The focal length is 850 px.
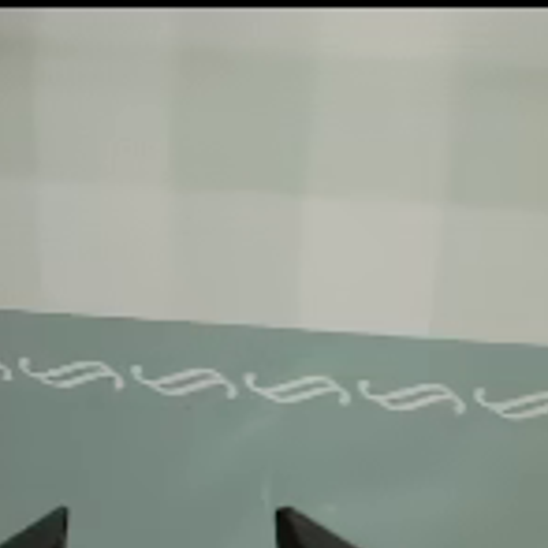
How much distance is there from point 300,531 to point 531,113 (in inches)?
6.00

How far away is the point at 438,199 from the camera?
269mm

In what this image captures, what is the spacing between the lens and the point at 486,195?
10.62 inches

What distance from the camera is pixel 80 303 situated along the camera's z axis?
0.879 ft

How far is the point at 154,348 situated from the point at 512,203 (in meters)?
0.12

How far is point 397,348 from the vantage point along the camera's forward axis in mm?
276

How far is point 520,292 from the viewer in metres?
0.27

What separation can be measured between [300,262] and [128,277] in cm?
5.4

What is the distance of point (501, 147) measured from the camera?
0.27 meters

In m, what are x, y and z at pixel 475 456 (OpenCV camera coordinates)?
(0.064, 0.059, 0.279)

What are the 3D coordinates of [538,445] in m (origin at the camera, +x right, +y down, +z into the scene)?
(0.083, 0.055, 0.279)

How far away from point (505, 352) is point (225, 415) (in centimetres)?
9.0

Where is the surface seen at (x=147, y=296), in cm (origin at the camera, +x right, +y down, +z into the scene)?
(-4.0, 0.7, 26.9)

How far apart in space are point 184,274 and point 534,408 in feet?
0.39

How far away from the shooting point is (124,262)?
267 millimetres

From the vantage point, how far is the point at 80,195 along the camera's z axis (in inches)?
10.38

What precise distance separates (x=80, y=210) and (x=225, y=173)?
4.6 centimetres

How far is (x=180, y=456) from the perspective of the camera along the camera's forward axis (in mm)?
275
